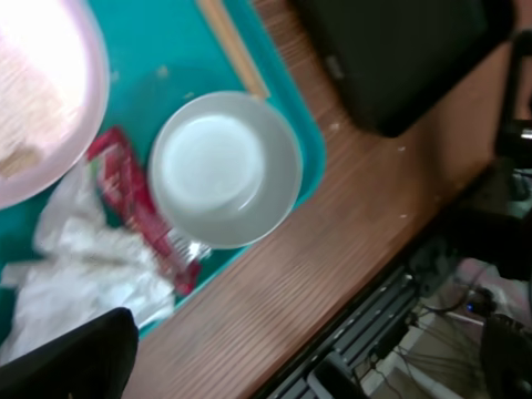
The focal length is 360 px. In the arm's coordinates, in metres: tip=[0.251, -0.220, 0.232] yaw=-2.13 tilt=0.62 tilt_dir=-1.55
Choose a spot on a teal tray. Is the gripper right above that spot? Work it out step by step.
Teal tray: at (170, 65)
Spot straight below the gripper: (170, 214)
Gap right in the image ≈ 0.011 m
Gap up in the image ≈ 0.113 m
Image right, in the arm's axes = (cos(yaw), sin(yaw)) = (cos(-2.13), sin(-2.13)) = (-0.531, -0.848)
Image up, in the arm's axes = (-sin(yaw), cos(yaw)) = (0.848, -0.531)
Move = gap right × image right + gap up × image up = 0.011 × (-0.531, -0.848) + 0.113 × (0.848, -0.531) = (0.090, -0.069) m
New position = tip + move = (0.251, -0.220) + (0.090, -0.069) = (0.341, -0.289) m
Length of the move = √(0.090² + (-0.069)²) = 0.113 m
Lined up (within 0.02 m)? 0.113 ≥ 0.02, so no
